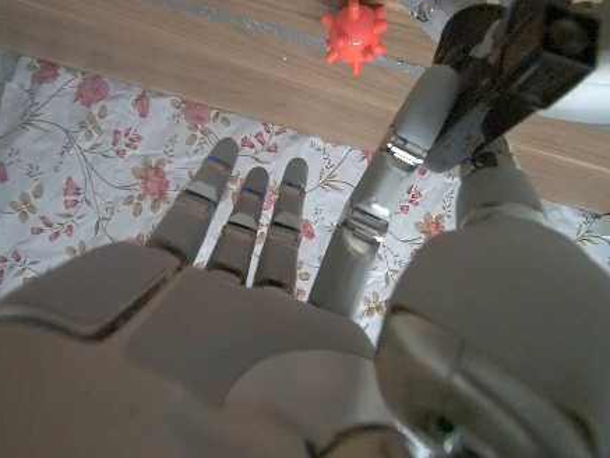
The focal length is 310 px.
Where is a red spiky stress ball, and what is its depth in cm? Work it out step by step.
Position in the image: (355, 30)
Edge pixels: (336, 13), (375, 56)
Apparent size = √((375 - 336)² + (56 - 13)²) = 58 px
Actual size ≈ 5.3 cm
Depth = focal length × actual size / apparent size = 310 × 5.3 / 58 = 28.3 cm
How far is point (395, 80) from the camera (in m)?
0.411
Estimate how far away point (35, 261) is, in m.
0.575
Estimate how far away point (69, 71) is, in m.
0.607
